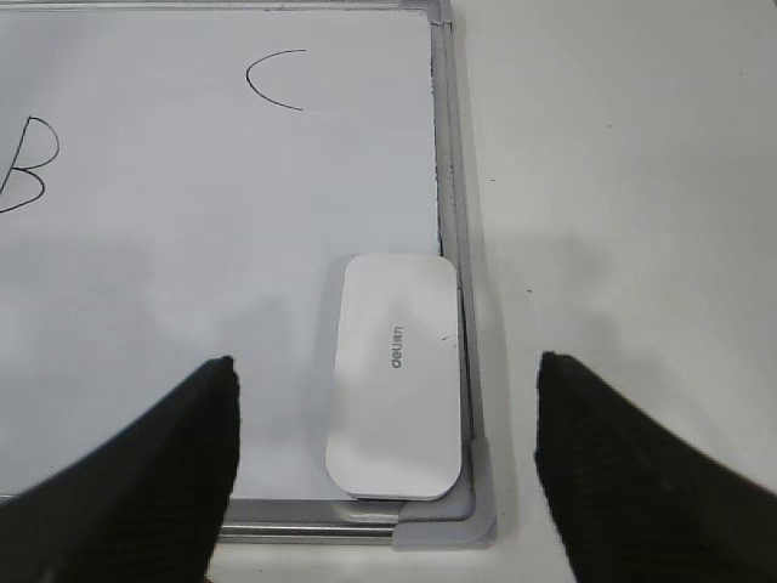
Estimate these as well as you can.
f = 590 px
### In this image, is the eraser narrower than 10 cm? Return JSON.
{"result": true}

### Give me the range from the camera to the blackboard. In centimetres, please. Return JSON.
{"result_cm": 36.7}

